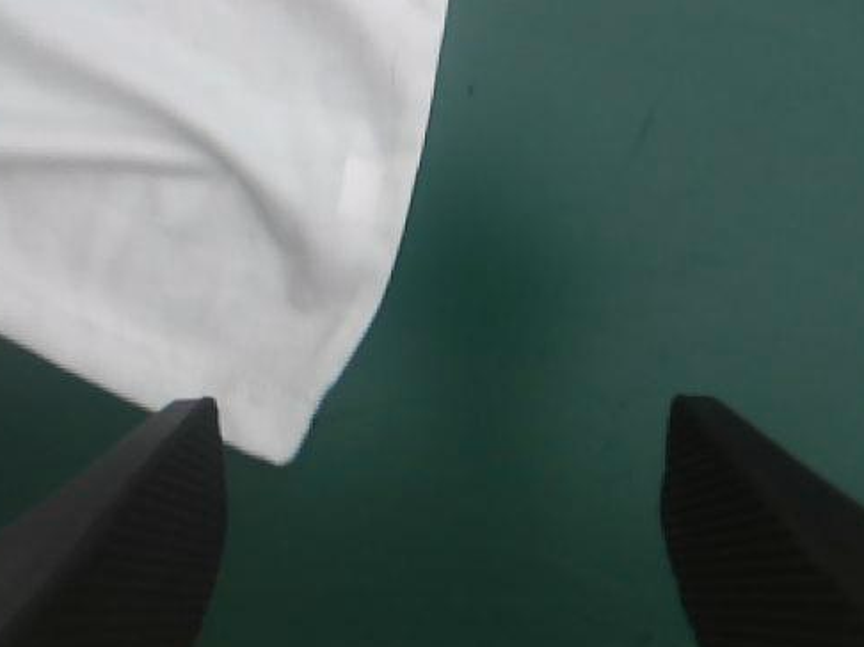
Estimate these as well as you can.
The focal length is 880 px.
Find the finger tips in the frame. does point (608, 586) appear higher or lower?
lower
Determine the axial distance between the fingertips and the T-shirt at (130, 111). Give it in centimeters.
17.1
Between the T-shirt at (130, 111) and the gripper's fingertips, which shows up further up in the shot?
the T-shirt at (130, 111)
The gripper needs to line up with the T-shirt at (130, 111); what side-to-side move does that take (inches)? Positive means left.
+3.8
